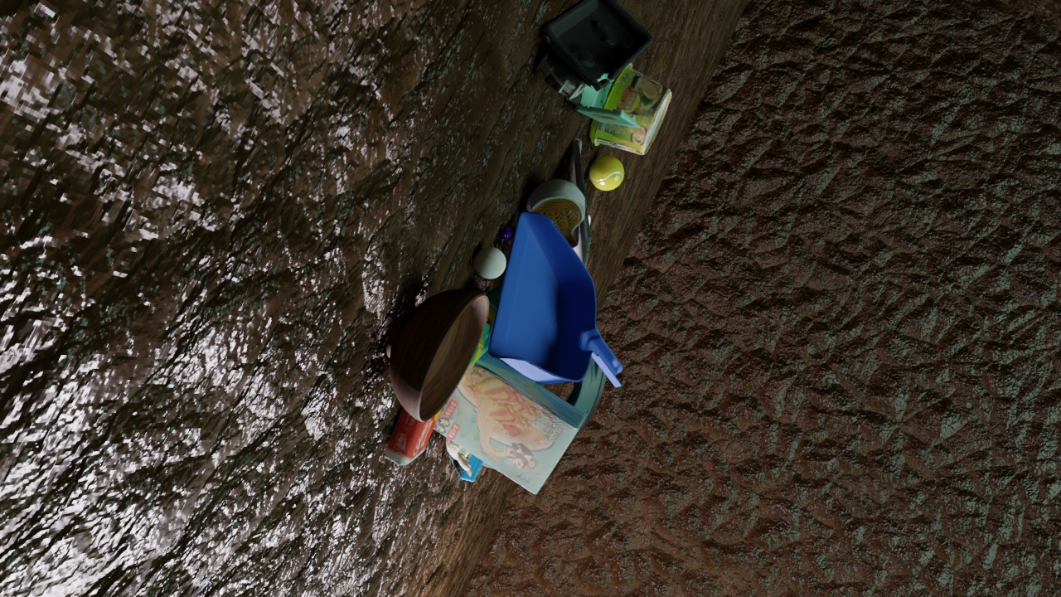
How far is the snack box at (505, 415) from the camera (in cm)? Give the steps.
Edges: (444, 406), (566, 448)
Real span across the line of sight ≈ 17.6 cm
Span in pixels = √((566 − 444)² + (448 − 406)²) = 129 px
Focal length ≈ 760 px
Distance = focal length × real span ÷ span in pixels = 760 × 17.6 ÷ 129 = 103.7 cm
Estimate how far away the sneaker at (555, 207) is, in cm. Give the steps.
Edges: (526, 203), (577, 241)
Real span across the line of sight ≈ 9.5 cm
Span in pixels = √((577 − 526)² + (241 − 203)²) = 64 px
Distance = focal length × real span ÷ span in pixels = 760 × 9.5 ÷ 64 = 112.8 cm
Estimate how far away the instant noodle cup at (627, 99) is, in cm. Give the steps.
Edges: (636, 69), (596, 145)
Real span across the line of sight ≈ 14.4 cm
Span in pixels = √((636 − 596)² + (145 − 69)²) = 86 px
Distance = focal length × real span ÷ span in pixels = 760 × 14.4 ÷ 86 = 127.3 cm
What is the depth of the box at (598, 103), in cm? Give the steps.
Edges: (607, 80), (635, 127)
Real span across the line of sight ≈ 8.0 cm
Span in pixels = √((635 − 607)² + (127 − 80)²) = 55 px
Distance = focal length × real span ÷ span in pixels = 760 × 8.0 ÷ 55 = 110.5 cm
